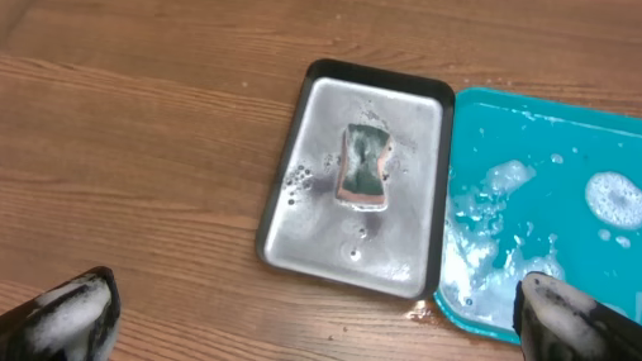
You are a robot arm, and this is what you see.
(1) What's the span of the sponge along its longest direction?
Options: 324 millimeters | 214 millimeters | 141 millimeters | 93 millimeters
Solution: 93 millimeters
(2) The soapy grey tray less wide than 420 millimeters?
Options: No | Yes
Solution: Yes
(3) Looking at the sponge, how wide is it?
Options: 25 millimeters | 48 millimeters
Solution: 48 millimeters
